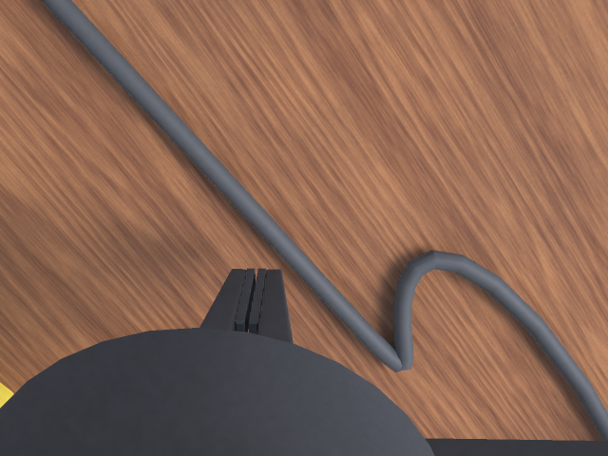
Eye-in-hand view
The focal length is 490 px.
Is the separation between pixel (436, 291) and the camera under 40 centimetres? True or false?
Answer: true
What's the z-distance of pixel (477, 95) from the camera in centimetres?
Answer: 14.2
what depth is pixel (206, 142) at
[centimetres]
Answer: 14.5
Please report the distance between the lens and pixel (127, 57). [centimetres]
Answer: 13.7
